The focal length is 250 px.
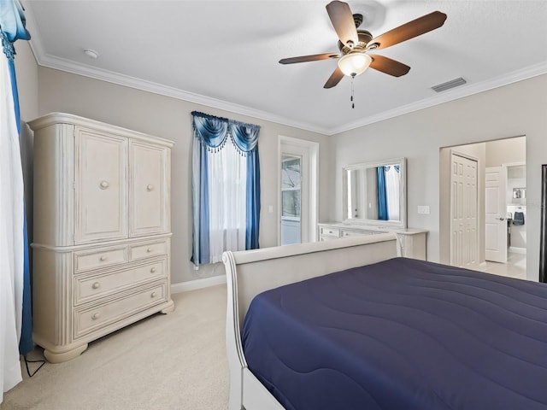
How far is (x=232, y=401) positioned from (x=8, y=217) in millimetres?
1690

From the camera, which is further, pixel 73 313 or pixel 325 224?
pixel 325 224

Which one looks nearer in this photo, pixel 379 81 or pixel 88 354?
pixel 88 354

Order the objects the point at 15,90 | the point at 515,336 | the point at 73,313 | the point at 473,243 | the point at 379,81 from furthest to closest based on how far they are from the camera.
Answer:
1. the point at 473,243
2. the point at 379,81
3. the point at 73,313
4. the point at 15,90
5. the point at 515,336

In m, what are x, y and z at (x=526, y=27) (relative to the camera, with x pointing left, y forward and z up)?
(-2.05, 2.04, 1.43)

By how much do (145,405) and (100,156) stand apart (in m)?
1.91

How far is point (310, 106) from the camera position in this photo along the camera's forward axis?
3771 mm

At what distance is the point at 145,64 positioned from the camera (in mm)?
2633

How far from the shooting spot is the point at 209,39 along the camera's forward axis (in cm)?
222

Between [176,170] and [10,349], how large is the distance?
227cm

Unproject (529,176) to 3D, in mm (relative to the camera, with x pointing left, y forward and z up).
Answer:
(-2747, 2711, 307)

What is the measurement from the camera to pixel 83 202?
209 cm

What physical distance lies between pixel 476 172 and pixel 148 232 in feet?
17.1

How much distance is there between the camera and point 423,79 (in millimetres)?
2928

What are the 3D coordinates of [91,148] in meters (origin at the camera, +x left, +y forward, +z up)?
(1.54, 2.13, 0.48)

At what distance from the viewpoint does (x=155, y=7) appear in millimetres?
1867

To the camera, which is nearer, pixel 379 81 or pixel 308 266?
pixel 308 266

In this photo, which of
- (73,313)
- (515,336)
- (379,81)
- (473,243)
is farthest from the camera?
(473,243)

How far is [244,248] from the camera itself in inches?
153

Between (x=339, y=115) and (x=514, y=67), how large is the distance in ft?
6.88

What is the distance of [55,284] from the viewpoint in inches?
77.3

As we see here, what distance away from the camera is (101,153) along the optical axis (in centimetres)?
220

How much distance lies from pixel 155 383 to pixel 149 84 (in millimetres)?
3061
